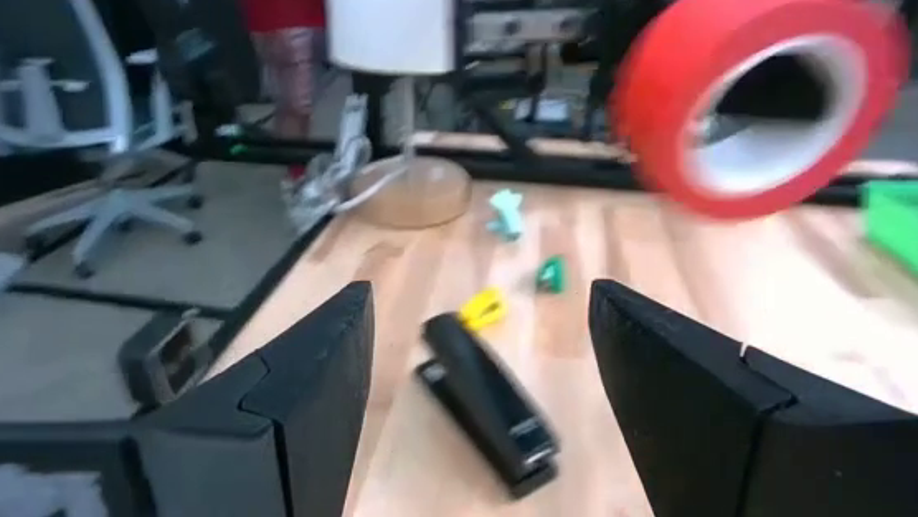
<question>How long is the stapler at its longest point? Answer in centimeters.</question>
<answer>About 12.0 centimetres</answer>
<question>What depth does the camera see the stapler at? Answer in centimeters.</question>
<answer>About 31.4 centimetres</answer>
